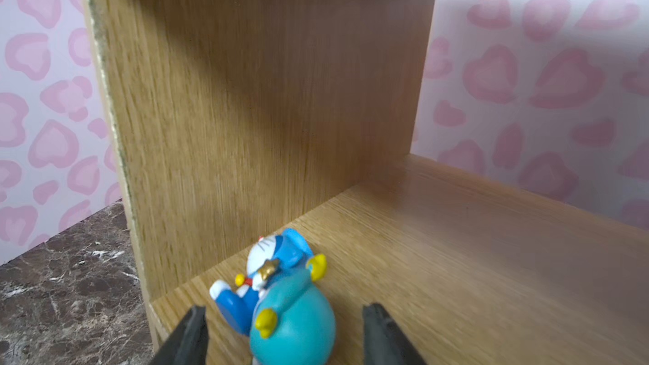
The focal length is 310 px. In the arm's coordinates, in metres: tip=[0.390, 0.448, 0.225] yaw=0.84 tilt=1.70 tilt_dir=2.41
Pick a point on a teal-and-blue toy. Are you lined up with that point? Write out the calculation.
Teal-and-blue toy: pixel (292, 337)
Going straight down, the gripper lands at: (286, 341)
Offset right in the picture ~ 0.002 m
Offset up in the picture ~ 0.001 m
Picture right, in the arm's axes = (cos(yaw), sin(yaw)) = (cos(0.84), sin(0.84)) = (0.667, 0.745)
Picture up, in the arm's axes = (-sin(yaw), cos(yaw)) = (-0.745, 0.667)
Move = offset right * picture right + offset up * picture up = 0.002 * (0.667, 0.745) + 0.001 * (-0.745, 0.667) = (0.001, 0.002) m
Target = tip + move = (0.390, 0.448) + (0.001, 0.002) = (0.391, 0.450) m
Length of the move = sqrt(0.001**2 + 0.002**2) = 0.002 m
Lined up (within 0.02 m)? 0.002 < 0.02, so yes
